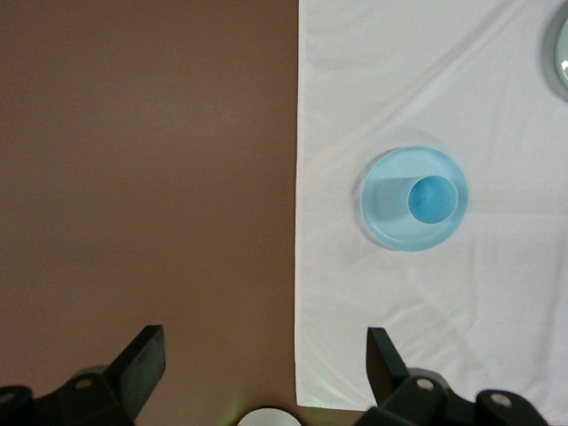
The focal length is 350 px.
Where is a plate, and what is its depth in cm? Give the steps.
Location: (406, 234)
Edges: (360, 198), (468, 198)
Span in pixels = 468 − 360 = 108 px
Real span ≈ 18.7 cm
Depth = focal length × real span / span in pixels = 350 × 18.7 / 108 = 60.6 cm
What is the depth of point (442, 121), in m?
0.58
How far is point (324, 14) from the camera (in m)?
0.56
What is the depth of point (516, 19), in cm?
54.4
